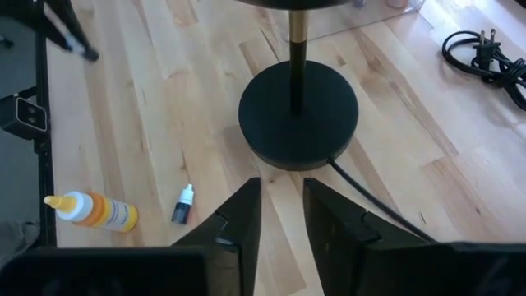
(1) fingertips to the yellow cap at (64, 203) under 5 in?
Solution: no
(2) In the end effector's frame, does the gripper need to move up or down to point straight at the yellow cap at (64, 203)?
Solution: down
